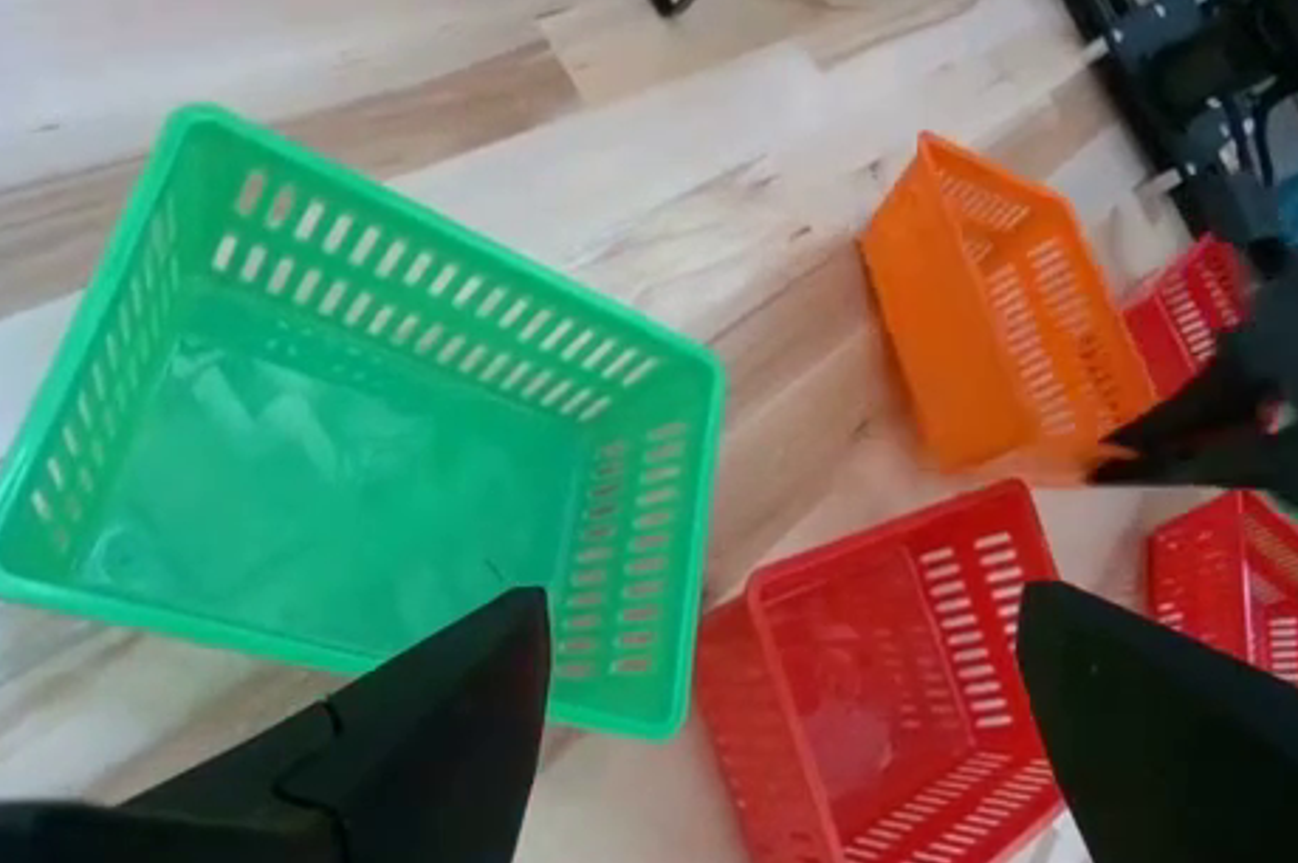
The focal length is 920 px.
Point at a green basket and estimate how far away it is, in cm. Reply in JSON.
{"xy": [362, 430], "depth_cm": 26.2}
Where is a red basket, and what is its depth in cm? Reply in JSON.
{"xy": [1245, 585], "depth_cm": 47.1}
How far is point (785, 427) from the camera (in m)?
0.37
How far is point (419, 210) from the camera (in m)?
0.23
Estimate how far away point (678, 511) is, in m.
0.26
